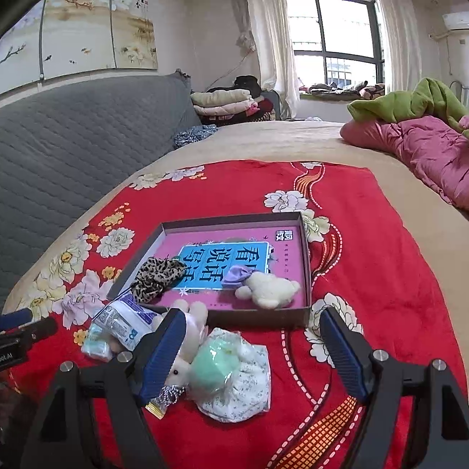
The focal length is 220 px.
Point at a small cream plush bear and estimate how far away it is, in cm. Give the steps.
Location: (269, 287)
Edge pixels: (243, 284), (293, 299)
Apparent span = √((293 − 243)² + (299 − 284)²) = 52 px
True span ≈ 6.5 cm
Depth = focal length × true span / apparent span = 220 × 6.5 / 52 = 27.5 cm
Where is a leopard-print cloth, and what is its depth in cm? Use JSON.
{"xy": [157, 276], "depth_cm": 31.3}
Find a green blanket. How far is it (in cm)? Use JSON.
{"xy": [412, 101], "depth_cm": 61.7}
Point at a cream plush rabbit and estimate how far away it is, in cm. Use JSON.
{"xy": [188, 346], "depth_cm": 20.2}
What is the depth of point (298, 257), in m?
0.348
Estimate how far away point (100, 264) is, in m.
0.390
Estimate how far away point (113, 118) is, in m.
0.743
